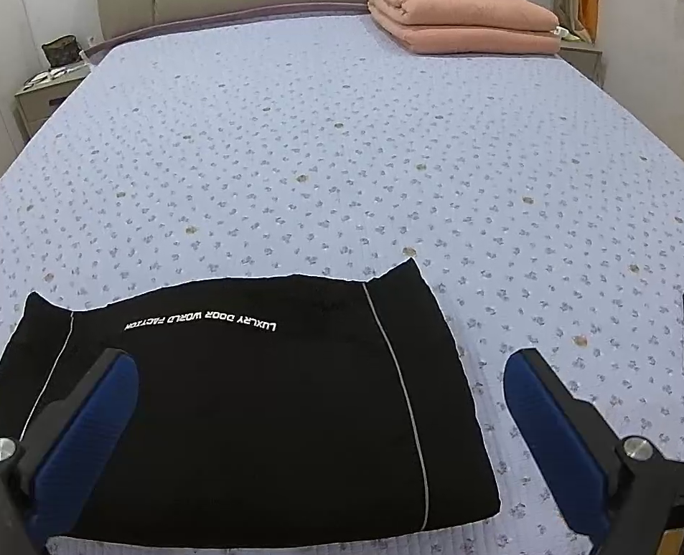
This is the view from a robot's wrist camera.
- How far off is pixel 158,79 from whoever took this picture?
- The camera is 109.4 cm from pixel 158,79.
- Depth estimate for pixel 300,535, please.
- Roughly 29.6 cm from the viewpoint.
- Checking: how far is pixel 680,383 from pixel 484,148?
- About 54.2 cm.
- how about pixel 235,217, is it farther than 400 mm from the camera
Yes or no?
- Yes
